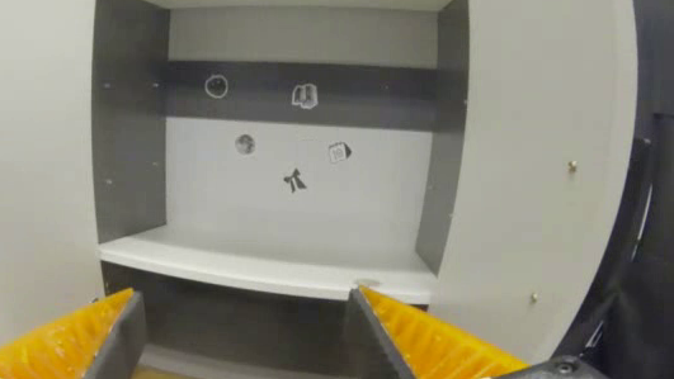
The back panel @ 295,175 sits 29.6 inches from the camera.
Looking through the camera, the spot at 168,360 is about 23.7 inches away.
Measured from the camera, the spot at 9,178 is 12.0 inches away.
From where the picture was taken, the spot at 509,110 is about 12.2 inches away.
